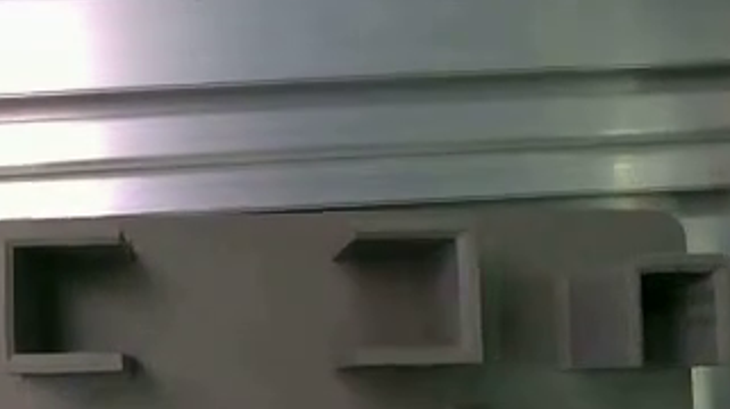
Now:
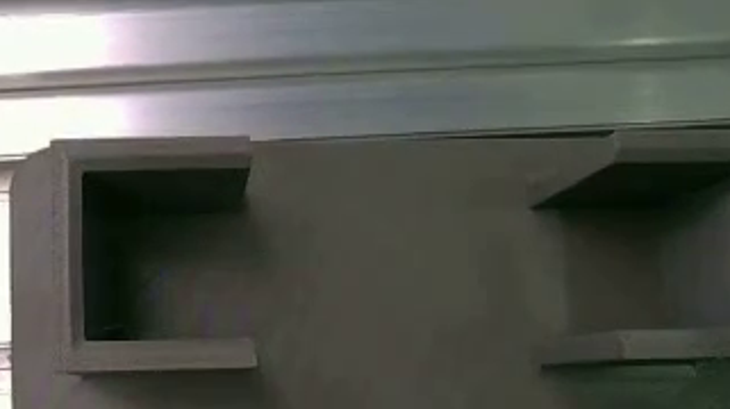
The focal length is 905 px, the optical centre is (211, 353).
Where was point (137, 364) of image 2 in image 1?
[48, 368]
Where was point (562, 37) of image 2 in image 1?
[360, 139]
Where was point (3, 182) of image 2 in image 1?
out of view
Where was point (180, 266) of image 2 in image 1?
[90, 301]
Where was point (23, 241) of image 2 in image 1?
out of view
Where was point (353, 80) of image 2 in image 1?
[213, 170]
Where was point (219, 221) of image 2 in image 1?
[117, 270]
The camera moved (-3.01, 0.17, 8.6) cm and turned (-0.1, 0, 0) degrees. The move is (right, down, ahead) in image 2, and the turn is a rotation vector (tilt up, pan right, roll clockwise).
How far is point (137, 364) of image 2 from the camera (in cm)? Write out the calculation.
In image 1: (48, 368)
Lens distortion: small
With the camera's turn undone = (48, 368) rotated by (0.1, 0, 0) degrees = (48, 366)
Shift in x = 48 - 137 = -89 px
Pixels from centre = 48 - 211 = -163 px
Depth = (focal length · move right - pixels from centre · move ahead) / shift = (905 · (-3.01) - (-163) · 8.6) / (-89) = (-2724.05 - (-1401.8)) / (-89) = -1322.25 / (-89) = 14.9 cm
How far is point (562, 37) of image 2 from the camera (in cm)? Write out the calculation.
In image 1: (360, 139)
Lens distortion: small
With the camera's turn undone = (360, 139) rotated by (0.1, 0, 0) degrees = (360, 137)
Shift in x = 360 - 562 = -202 px
Pixels from centre = 360 - 211 = 149 px
Depth = (focal length · move right - pixels from centre · move ahead) / shift = (905 · (-3.01) - 149 · 8.6) / (-202) = (-2724.05 - 1281.4) / (-202) = -4005.45 / (-202) = 19.8 cm
